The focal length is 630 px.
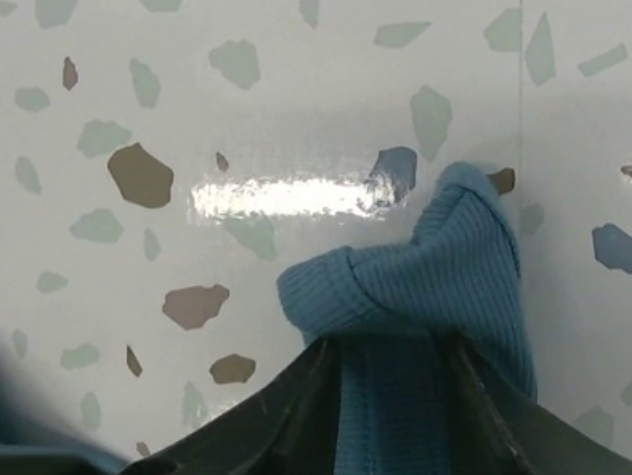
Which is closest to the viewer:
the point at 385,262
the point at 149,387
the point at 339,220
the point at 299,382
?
the point at 299,382

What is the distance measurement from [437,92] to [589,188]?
42mm

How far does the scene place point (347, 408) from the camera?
0.152 metres

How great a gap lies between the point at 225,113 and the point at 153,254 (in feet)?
0.145

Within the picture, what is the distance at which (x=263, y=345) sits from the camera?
0.561 ft

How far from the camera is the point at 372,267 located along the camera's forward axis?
133 millimetres

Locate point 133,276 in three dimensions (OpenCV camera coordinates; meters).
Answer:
(-0.051, 0.011, 0.184)

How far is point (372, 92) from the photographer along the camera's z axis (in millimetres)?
156

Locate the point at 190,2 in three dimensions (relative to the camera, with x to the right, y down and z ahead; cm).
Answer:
(-3.2, -6.1, 17.2)

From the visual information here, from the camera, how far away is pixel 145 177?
181 millimetres

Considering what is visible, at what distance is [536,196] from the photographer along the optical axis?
143mm

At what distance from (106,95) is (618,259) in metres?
0.141

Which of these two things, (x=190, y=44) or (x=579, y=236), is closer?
(x=579, y=236)

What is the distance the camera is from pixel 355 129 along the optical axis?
0.158 metres

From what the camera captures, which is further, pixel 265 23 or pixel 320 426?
pixel 265 23

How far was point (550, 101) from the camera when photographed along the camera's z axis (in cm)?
14.1

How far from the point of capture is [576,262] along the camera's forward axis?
0.140 m

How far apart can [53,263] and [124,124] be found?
0.047m

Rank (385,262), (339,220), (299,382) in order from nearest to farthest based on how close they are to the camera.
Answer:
(299,382)
(385,262)
(339,220)

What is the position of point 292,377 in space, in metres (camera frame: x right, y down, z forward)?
(-0.004, 0.025, 0.113)

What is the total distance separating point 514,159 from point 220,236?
0.079m

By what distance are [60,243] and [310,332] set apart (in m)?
0.089

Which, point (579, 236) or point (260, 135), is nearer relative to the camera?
point (579, 236)
